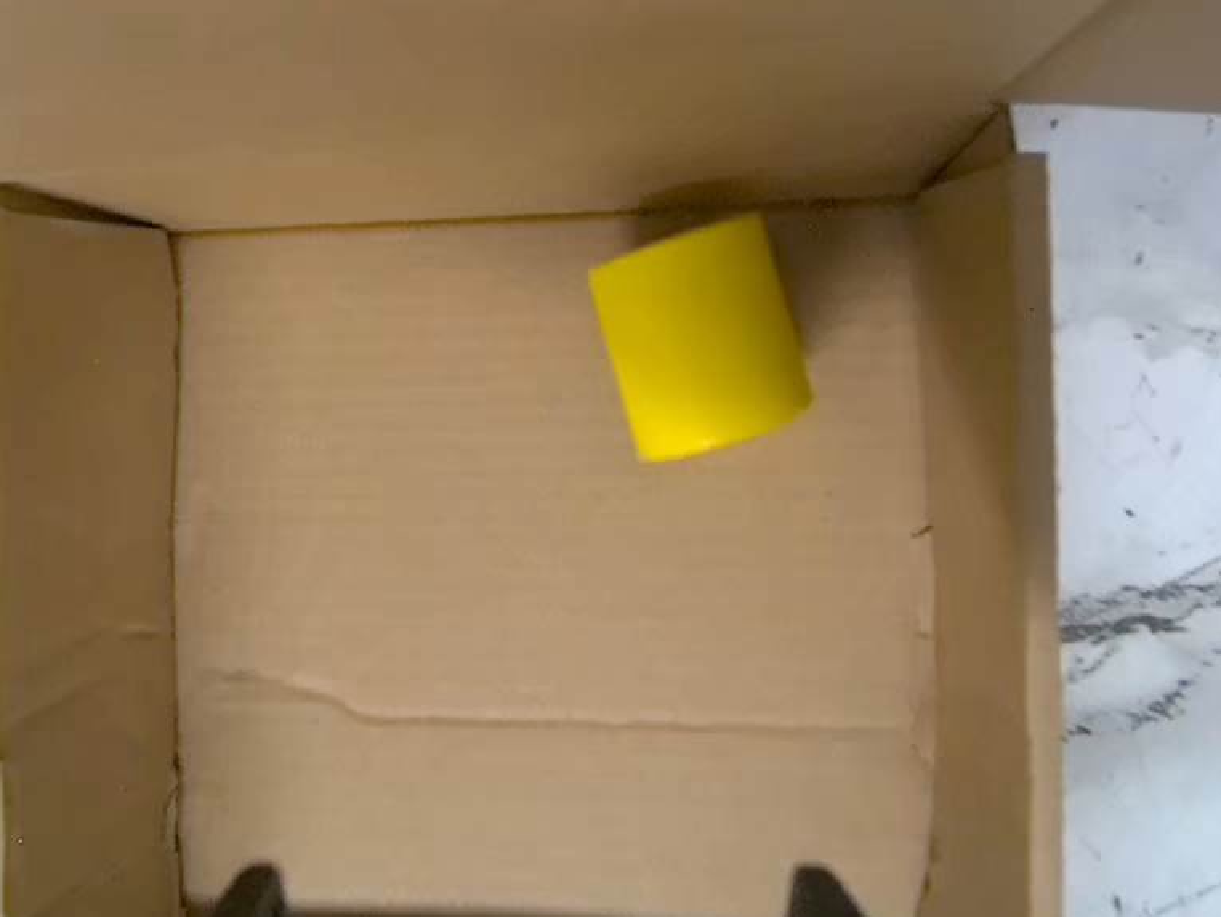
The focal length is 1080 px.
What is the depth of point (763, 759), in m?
0.20
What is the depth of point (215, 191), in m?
0.17
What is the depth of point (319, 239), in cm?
20.6
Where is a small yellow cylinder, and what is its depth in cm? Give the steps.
Pixel: (697, 359)
Endpoints: (670, 237), (732, 443)
Apparent size = √((732 - 670)² + (443 - 237)²) = 215 px
Actual size ≈ 3.1 cm
Depth = focal length · actual size / apparent size = 1080 · 3.1 / 215 = 15.6 cm
